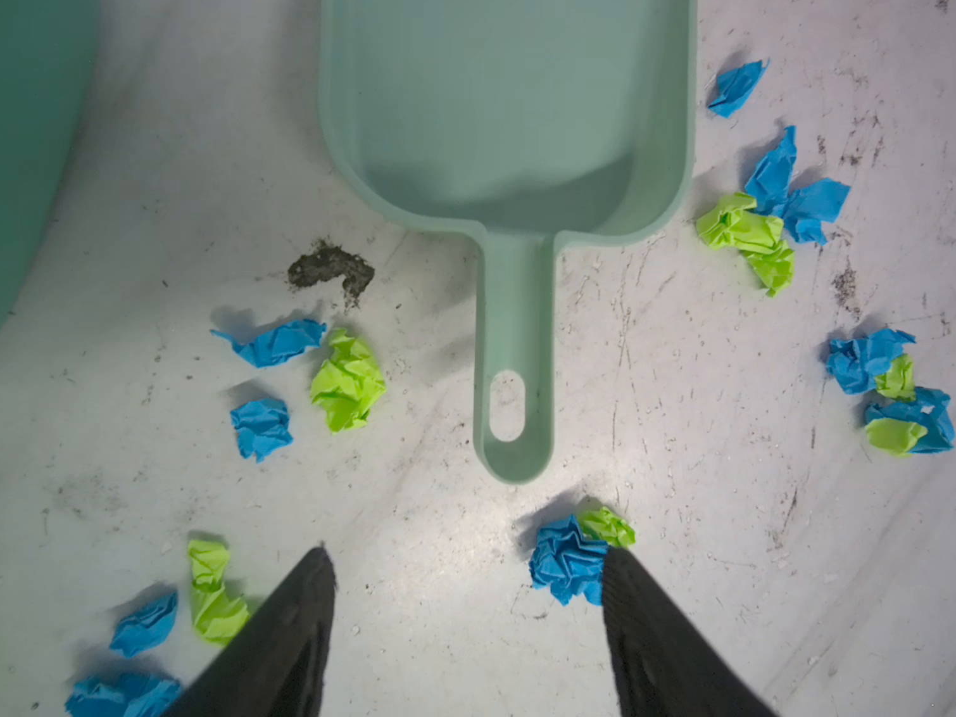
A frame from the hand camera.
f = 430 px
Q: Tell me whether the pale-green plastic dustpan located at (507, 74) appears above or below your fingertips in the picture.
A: Above.
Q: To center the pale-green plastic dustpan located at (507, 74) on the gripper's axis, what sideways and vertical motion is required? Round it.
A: Right 2 centimetres; up 10 centimetres.
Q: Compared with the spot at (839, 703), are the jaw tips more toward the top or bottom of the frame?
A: Top.
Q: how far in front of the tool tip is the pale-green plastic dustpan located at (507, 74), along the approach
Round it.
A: 14 centimetres.
